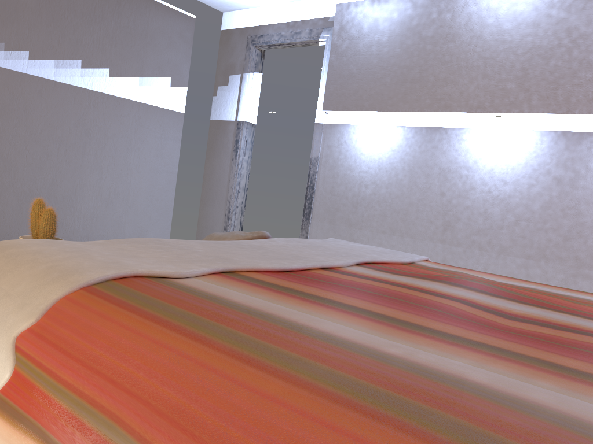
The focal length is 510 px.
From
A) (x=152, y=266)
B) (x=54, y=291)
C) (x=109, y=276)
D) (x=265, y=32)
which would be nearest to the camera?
(x=54, y=291)

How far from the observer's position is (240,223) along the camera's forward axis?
502 centimetres

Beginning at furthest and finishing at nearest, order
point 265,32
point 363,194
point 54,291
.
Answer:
1. point 265,32
2. point 363,194
3. point 54,291

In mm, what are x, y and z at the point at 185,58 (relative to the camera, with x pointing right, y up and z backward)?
(-1045, 1547, -4840)

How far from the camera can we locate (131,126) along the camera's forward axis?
14.8 ft

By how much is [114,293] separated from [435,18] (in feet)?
10.5

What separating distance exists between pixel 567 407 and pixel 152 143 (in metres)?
4.45

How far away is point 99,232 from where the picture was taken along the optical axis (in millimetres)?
4405

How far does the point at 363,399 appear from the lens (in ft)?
2.13

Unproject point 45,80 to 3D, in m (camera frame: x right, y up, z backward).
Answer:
(-1.89, 1.07, -3.87)

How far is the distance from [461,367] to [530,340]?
31 centimetres

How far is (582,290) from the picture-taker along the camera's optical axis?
10.2 feet

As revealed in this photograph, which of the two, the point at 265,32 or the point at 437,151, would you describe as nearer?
the point at 437,151

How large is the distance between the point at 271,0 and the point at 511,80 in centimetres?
239

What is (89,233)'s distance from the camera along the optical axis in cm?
433

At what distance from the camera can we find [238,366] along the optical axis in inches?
29.0

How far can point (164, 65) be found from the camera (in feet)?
15.3

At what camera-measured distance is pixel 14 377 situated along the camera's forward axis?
0.91 metres

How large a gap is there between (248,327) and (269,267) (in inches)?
22.3

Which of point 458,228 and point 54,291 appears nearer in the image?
point 54,291

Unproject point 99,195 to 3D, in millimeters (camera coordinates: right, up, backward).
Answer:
(-1668, 224, -4358)

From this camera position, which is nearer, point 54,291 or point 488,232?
point 54,291

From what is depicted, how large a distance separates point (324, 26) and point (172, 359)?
405 cm
